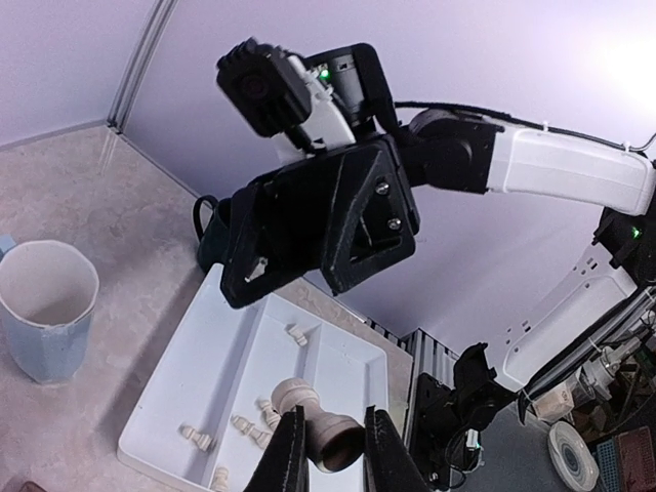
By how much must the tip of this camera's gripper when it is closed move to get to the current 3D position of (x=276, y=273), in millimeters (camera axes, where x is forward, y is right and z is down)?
(94, -29, -37)

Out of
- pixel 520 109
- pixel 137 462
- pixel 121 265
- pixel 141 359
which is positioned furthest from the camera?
pixel 520 109

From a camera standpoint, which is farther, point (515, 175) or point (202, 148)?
point (202, 148)

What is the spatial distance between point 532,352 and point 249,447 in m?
0.319

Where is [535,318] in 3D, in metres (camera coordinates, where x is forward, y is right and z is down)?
(0.357, 0.232, 0.080)

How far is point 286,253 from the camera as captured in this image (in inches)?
7.82

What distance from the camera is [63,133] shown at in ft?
1.629

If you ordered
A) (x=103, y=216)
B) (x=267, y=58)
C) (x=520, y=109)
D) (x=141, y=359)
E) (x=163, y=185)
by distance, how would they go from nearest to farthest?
(x=267, y=58)
(x=141, y=359)
(x=103, y=216)
(x=520, y=109)
(x=163, y=185)

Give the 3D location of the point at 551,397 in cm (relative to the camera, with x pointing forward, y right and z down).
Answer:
(63.5, 48.2, 32.6)

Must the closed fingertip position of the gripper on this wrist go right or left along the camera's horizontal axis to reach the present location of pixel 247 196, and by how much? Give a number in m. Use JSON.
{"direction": "left", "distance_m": 0.046}

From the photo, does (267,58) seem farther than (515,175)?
No

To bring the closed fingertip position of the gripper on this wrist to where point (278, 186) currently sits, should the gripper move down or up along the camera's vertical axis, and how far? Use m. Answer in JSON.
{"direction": "up", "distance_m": 0.084}

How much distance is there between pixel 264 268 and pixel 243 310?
0.945 ft

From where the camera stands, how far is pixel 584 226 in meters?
0.517

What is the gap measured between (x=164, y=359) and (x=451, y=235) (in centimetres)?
47.1

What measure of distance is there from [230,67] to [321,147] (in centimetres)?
7.1

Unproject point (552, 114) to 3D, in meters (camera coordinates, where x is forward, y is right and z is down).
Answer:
(0.464, 0.349, -0.206)

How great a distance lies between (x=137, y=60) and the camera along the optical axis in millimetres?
563

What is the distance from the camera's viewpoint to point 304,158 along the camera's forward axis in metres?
0.208

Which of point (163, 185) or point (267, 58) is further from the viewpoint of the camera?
point (163, 185)

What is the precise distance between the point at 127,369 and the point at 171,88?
20.50 inches

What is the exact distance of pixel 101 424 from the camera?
24.6 centimetres

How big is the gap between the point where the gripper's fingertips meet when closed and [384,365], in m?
0.401

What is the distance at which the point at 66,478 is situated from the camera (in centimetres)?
19.1

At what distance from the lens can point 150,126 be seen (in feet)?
2.090

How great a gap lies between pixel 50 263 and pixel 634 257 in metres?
0.526

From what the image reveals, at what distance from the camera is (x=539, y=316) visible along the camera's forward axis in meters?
0.352
